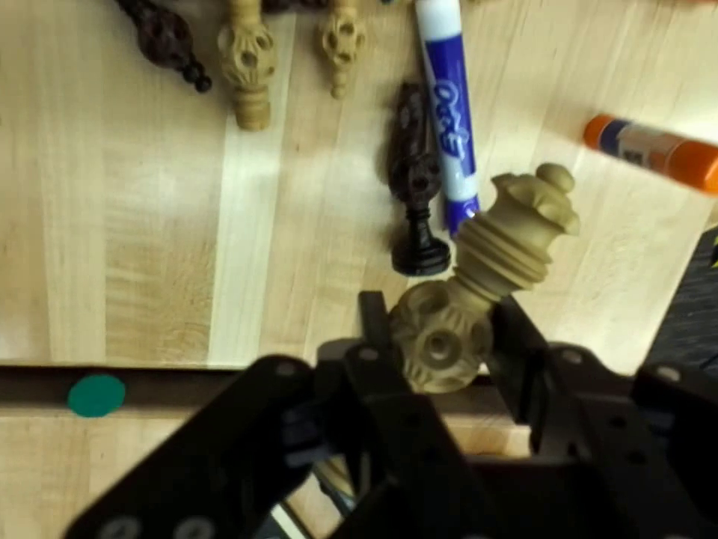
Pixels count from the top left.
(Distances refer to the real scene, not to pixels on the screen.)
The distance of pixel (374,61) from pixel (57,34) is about 13 cm.
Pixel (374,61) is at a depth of 25 cm.
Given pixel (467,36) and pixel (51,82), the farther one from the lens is pixel (467,36).
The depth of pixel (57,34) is 22 cm.
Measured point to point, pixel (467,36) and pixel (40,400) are 28 cm apart.
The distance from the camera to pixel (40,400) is 28 cm.
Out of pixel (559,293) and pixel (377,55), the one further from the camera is pixel (559,293).
